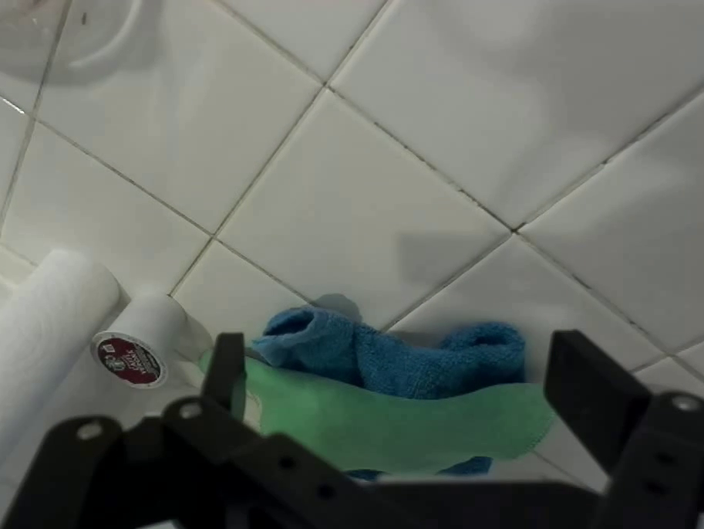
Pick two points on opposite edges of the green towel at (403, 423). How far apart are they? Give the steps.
Physical span ≈ 15.7 cm
Endpoints: (261, 410), (543, 437)
Apparent span = √((543 − 261)² + (437 − 410)²) = 283 px
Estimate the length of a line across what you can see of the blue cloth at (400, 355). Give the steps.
Physical span ≈ 14.9 cm
Endpoints: (252, 343), (523, 366)
Apparent span = √((523 − 252)² + (366 − 343)²) = 272 px
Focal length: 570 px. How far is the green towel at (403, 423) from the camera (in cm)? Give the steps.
Distance = focal length × physical span ÷ apparent span = 570 × 15.7 ÷ 283 = 31.6 cm
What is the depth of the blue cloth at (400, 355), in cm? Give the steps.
Distance = focal length × physical span ÷ apparent span = 570 × 14.9 ÷ 272 = 31.2 cm
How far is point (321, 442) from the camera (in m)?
0.313
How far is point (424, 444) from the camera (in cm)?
29.7
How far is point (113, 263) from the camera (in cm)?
35.1
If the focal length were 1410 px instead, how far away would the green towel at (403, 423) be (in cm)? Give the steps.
Distance = focal length × physical span ÷ apparent span = 1410 × 15.7 ÷ 283 = 78.2 cm
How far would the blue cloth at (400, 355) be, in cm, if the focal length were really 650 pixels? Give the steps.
Distance = focal length × physical span ÷ apparent span = 650 × 14.9 ÷ 272 = 35.6 cm
